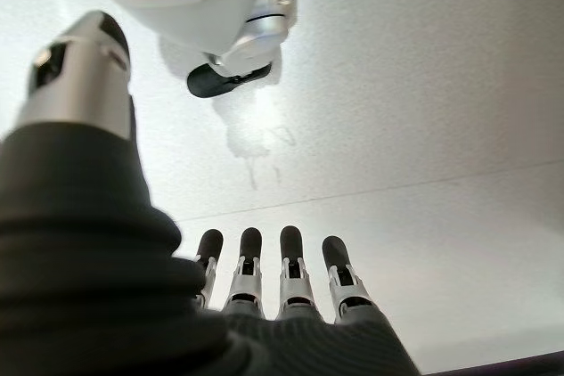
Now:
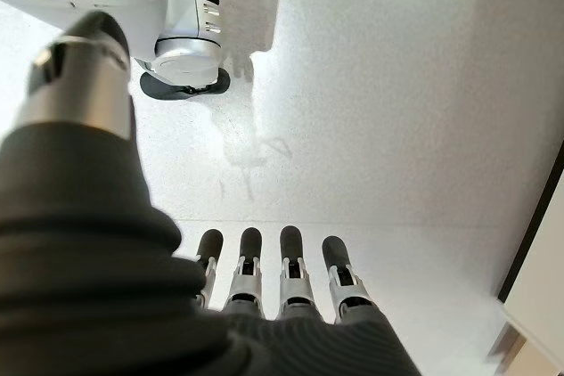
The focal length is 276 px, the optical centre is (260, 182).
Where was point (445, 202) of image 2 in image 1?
[512, 144]
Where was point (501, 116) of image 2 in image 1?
[563, 40]
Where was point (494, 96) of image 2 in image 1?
[554, 20]
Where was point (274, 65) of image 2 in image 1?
[314, 36]
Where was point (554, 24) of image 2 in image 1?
out of view
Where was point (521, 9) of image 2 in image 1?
out of view
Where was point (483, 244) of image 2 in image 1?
[556, 181]
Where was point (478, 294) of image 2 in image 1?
[555, 233]
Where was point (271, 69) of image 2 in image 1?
[311, 41]
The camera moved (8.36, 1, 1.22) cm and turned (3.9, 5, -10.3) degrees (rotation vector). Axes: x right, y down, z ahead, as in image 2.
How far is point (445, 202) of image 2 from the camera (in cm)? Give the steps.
In image 1: (512, 144)
Lens distortion: too large to triangulate
Depth by eye ≈ 83.4 cm
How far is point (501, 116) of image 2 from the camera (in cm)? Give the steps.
In image 1: (563, 40)
Lens distortion: too large to triangulate
Depth by eye ≈ 76.7 cm
